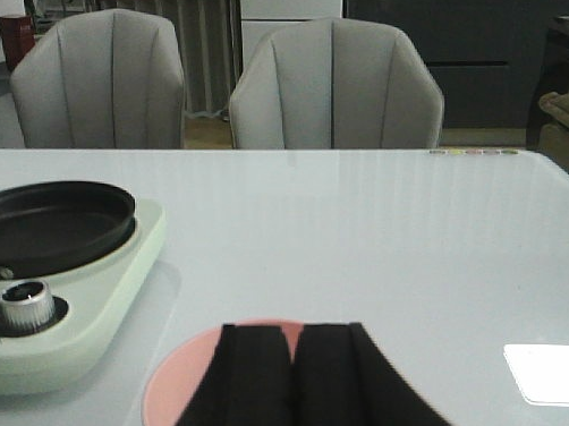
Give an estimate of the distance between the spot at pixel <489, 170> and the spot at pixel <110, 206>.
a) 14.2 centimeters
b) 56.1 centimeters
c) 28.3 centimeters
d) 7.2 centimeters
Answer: b)
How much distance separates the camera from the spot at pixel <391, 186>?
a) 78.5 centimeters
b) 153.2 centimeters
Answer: a)
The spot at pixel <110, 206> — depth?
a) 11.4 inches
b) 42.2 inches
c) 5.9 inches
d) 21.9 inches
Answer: d)
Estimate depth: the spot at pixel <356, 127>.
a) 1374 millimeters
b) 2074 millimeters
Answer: a)
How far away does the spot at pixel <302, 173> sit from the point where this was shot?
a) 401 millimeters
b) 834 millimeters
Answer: b)
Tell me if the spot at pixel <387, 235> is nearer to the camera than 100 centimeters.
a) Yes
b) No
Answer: a)
